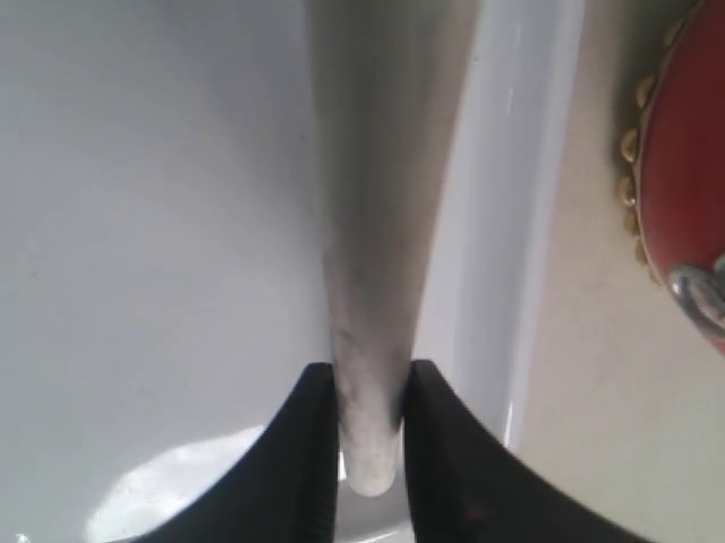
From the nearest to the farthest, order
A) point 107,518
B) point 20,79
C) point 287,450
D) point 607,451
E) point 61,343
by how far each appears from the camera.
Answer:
point 287,450
point 20,79
point 61,343
point 107,518
point 607,451

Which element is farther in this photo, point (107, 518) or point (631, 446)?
point (631, 446)

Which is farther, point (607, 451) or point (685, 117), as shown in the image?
point (607, 451)

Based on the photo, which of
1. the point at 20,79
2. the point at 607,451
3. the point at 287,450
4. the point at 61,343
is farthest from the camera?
the point at 607,451

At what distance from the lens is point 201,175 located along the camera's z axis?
120mm

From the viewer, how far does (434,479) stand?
80 mm

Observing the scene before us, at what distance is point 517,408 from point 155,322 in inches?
4.71

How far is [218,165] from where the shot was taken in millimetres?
121

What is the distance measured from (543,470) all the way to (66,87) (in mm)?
195

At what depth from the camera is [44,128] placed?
0.352ft

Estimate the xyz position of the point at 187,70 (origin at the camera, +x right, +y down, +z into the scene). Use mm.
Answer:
(-34, -35, 111)

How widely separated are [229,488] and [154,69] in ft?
0.258

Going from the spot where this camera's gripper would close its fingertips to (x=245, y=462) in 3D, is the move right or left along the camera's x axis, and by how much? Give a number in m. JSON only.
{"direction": "left", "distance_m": 0.018}

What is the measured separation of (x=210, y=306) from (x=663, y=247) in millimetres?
115

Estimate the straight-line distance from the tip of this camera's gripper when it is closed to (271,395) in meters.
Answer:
0.039

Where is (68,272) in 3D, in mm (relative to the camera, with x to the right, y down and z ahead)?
(-62, 5, 119)

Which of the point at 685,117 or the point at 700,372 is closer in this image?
the point at 685,117

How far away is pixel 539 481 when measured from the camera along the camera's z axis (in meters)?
0.074

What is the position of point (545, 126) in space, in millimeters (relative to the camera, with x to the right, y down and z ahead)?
(46, -31, 141)

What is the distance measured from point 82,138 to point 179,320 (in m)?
0.046

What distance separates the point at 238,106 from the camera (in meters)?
0.117

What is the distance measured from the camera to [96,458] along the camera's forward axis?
0.457 feet

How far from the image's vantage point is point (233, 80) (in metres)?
0.115

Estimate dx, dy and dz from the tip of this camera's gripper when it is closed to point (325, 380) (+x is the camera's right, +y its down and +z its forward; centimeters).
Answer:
(-0.8, -0.9, -1.4)

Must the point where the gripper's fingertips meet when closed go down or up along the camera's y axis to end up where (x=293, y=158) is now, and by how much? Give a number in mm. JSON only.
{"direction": "up", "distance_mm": 54}

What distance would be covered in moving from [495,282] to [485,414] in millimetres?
48

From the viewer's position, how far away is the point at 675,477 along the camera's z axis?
0.243m
